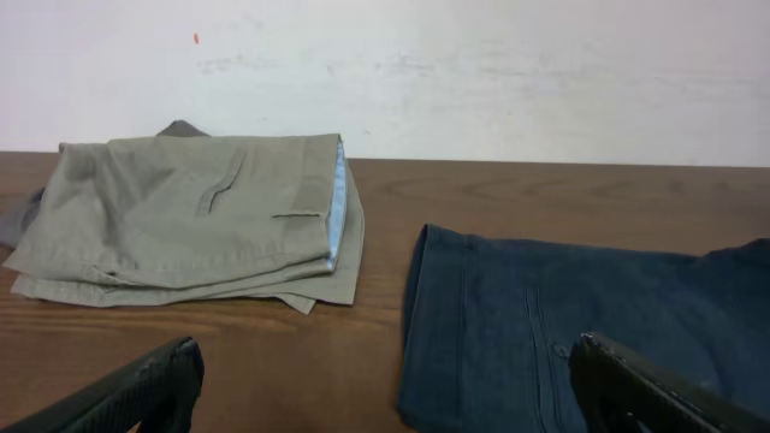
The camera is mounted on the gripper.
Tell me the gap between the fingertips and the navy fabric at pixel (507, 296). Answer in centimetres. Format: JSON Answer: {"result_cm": 27.3}
